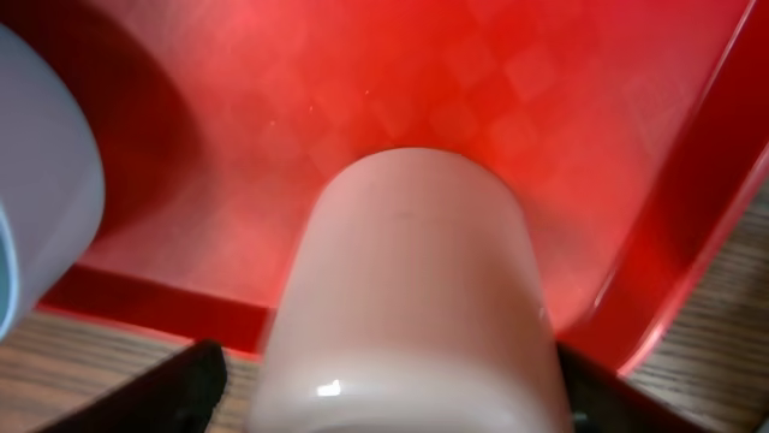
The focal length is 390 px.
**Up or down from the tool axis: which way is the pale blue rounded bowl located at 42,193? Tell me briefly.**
It's up in the gripper's frame.

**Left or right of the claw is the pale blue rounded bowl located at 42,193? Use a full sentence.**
In this image, the pale blue rounded bowl located at 42,193 sits on the gripper's left.

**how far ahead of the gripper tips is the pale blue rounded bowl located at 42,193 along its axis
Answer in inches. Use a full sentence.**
Projected onto the approach axis, the distance from the fingertips to the pale blue rounded bowl located at 42,193 comes to 1.2 in.

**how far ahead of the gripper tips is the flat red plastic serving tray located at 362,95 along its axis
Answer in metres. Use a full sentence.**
Depth-wise, along the approach, the flat red plastic serving tray located at 362,95 lies in front of the fingers by 0.051 m.

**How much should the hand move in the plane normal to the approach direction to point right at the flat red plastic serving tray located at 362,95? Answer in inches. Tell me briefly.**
Move 0.2 in left and 2.2 in up.

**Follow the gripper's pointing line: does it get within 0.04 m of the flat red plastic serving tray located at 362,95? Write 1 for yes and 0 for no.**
0

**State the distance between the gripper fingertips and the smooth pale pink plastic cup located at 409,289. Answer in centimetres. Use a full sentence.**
The smooth pale pink plastic cup located at 409,289 lies roughly 3.0 cm from the fingertips.

